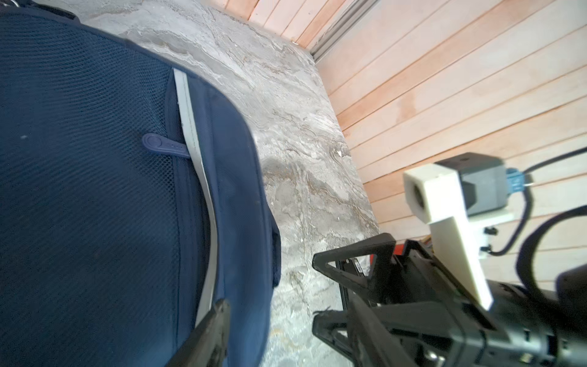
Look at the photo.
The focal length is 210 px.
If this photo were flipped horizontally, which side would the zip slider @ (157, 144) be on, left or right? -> right
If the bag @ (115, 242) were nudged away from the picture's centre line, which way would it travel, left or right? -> left
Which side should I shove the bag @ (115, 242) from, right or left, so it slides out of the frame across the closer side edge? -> right
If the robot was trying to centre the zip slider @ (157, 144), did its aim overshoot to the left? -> no
